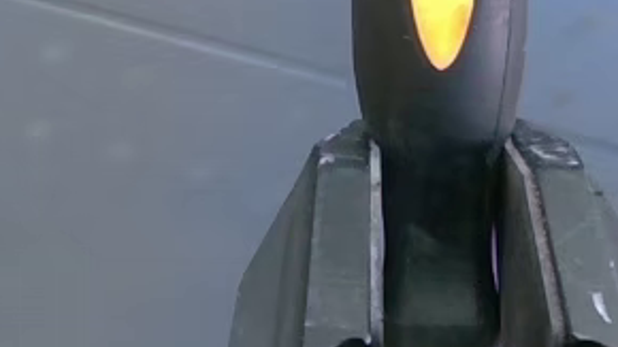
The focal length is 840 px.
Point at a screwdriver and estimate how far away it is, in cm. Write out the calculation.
Position in the image: (437, 20)
Edges: (356, 75), (521, 75)
Apparent span = 521 - 356 = 165 px
True span ≈ 2.2 cm
Distance = focal length × true span / apparent span = 840 × 2.2 / 165 = 11.2 cm
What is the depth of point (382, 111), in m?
0.112
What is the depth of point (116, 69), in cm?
24.1
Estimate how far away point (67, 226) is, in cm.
24.8
